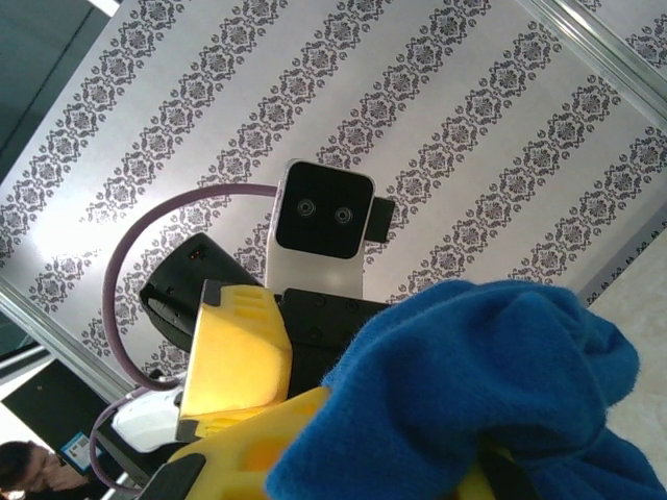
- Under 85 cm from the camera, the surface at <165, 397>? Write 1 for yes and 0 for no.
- 1
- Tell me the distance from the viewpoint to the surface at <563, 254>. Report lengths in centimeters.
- 72.3 cm
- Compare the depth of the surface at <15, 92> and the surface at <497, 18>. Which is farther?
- the surface at <15, 92>
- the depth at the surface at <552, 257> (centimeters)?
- 72.5 cm
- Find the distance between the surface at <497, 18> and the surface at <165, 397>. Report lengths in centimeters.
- 74.6 cm
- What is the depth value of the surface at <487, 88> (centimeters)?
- 69.7 cm
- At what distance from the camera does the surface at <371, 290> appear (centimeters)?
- 75.4 cm
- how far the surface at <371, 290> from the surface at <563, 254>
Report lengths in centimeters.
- 34.6 cm
